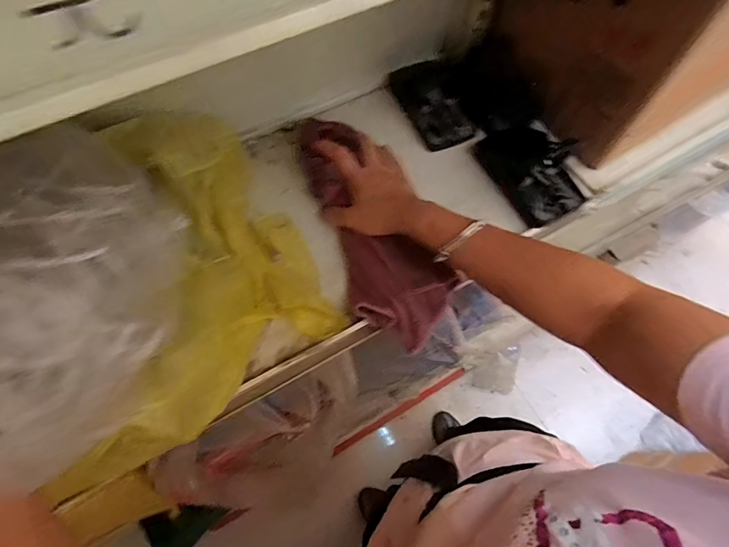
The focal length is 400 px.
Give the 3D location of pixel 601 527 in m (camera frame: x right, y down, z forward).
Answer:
(0.129, 0.138, 0.218)

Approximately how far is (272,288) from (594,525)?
336 millimetres

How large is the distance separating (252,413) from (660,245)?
5.334ft

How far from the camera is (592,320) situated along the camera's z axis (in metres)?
0.317

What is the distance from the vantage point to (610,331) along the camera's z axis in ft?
1.010

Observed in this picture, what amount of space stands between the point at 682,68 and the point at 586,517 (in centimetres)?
67.6

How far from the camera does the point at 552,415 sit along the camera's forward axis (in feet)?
4.519

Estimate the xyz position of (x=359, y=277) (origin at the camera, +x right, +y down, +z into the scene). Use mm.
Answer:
(-6, 5, 451)

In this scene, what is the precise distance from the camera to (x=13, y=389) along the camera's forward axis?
238mm

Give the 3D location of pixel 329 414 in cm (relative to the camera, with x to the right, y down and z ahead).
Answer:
(-6.0, 24.5, 69.7)

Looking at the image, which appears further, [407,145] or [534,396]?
[534,396]

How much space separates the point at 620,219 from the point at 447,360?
25.81 inches

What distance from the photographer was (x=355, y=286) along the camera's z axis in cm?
45.0

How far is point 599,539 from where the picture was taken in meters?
0.214

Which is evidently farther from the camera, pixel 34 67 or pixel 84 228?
pixel 84 228

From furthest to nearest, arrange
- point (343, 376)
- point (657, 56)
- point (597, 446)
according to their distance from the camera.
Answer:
point (597, 446) → point (343, 376) → point (657, 56)

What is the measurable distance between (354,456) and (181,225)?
1.214m

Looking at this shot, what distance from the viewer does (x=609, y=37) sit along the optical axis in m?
0.433

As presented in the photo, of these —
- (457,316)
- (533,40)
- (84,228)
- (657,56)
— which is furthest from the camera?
(457,316)

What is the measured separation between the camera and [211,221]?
0.413 meters

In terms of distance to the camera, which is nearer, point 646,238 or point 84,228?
point 84,228

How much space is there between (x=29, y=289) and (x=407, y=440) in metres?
1.371

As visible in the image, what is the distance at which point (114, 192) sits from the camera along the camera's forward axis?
0.302 m
